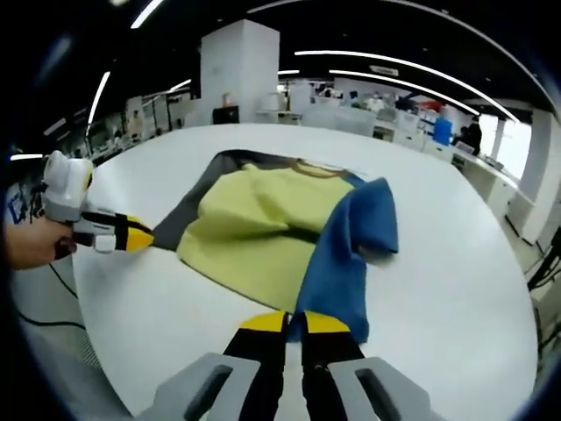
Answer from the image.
Q1. Relative to the camera, is point 337,82 nearer than point 343,156? (yes/no)
A1. no

Q2. Relative to the camera, is point 222,132 nearer than point 274,96? (yes/no)
A2. yes

Q3. Relative to the camera, is point 323,85 nearer than point 256,255? (yes/no)
A3. no

